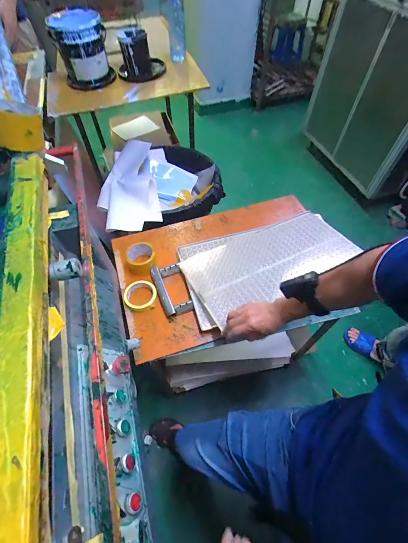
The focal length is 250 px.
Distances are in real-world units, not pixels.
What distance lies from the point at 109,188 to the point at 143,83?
0.526 metres

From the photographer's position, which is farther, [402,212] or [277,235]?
[402,212]

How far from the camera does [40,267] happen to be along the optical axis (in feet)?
1.139

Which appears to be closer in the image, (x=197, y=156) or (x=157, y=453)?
(x=157, y=453)

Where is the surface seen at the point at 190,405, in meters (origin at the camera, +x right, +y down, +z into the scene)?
(-0.062, 0.640, 1.135)

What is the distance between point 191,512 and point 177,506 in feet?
0.210

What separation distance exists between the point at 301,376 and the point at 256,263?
26.29 inches

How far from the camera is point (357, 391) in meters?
1.098

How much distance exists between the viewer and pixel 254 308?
0.581 meters

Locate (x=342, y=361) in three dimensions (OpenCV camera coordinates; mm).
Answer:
(666, 440, 1196)

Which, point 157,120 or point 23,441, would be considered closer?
point 23,441

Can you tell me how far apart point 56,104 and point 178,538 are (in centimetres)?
191.7

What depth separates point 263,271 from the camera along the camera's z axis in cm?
75.5

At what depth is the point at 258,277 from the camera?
742 millimetres

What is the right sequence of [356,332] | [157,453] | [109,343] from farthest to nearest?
[356,332]
[157,453]
[109,343]

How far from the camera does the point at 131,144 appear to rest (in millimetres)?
1280

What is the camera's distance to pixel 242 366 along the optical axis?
43.29 inches

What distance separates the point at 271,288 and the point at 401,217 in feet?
4.876

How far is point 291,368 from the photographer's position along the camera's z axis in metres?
1.115

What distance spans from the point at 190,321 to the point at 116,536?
0.508m

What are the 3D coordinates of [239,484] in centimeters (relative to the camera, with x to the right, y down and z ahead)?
(7.7, 46.4, 50.2)

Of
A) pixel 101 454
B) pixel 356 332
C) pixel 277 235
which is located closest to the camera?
pixel 101 454

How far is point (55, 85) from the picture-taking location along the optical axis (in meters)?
1.204
